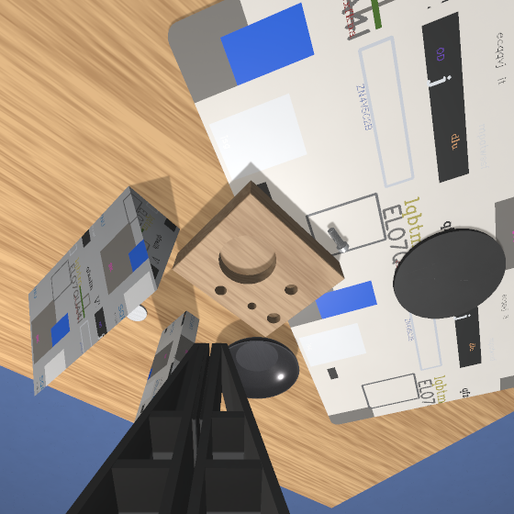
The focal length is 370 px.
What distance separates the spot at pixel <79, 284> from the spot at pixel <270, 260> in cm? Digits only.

14.9

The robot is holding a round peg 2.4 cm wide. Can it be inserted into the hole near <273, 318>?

no

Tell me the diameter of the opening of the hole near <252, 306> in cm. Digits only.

0.7

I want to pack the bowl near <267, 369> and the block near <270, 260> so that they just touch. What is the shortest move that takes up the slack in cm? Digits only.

1.1

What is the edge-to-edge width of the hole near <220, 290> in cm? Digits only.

1.0

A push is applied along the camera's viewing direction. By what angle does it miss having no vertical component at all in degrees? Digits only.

58

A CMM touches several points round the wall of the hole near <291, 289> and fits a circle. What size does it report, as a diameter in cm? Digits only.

1.1

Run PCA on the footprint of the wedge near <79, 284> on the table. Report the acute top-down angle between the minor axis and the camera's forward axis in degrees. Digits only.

43

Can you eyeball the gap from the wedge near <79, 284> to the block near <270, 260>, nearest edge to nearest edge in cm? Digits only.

1.2

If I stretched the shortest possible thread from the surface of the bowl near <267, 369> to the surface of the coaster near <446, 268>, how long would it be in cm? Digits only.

10.6

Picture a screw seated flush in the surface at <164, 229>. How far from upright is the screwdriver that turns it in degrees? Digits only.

90

